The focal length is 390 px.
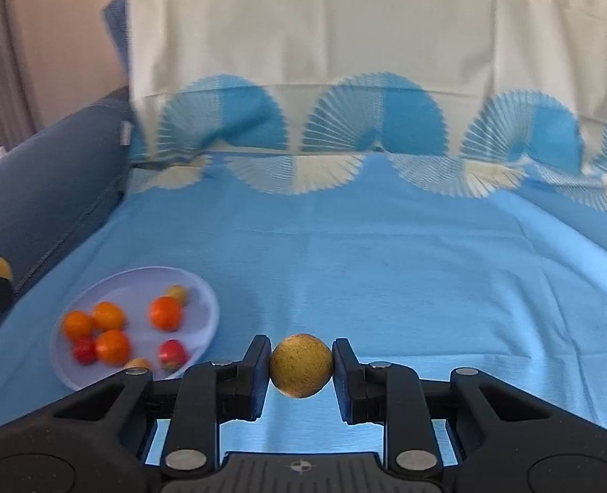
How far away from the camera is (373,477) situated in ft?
0.17

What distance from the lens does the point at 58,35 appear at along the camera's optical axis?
0.81 metres

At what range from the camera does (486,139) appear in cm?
66.0

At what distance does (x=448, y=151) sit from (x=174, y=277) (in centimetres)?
52.9

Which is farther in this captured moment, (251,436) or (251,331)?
(251,331)

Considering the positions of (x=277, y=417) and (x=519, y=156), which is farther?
(x=519, y=156)

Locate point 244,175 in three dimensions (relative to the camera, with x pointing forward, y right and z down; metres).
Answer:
(0.682, -0.104, -0.126)

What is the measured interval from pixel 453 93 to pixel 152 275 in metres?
0.59

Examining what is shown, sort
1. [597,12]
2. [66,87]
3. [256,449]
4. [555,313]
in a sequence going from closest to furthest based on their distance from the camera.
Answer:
[256,449] < [555,313] < [597,12] < [66,87]

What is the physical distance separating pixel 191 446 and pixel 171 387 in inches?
1.25

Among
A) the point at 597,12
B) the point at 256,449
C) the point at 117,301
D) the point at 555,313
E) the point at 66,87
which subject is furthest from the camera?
the point at 66,87

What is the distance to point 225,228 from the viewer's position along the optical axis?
1.871 ft

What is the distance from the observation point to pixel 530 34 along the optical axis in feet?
1.83

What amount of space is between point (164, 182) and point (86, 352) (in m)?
0.41

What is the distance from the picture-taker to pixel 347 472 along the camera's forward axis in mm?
54

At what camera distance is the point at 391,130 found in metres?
0.68

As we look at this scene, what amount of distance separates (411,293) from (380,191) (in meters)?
0.23

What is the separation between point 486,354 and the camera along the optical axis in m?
0.34

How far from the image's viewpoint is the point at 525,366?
1.080 ft

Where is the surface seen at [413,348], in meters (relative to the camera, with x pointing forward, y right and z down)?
(0.371, 0.110, 0.102)

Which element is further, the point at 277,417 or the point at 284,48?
the point at 284,48

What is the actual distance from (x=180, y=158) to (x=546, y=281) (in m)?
0.67

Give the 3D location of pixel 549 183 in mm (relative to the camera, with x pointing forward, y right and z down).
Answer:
(600, 443, -115)
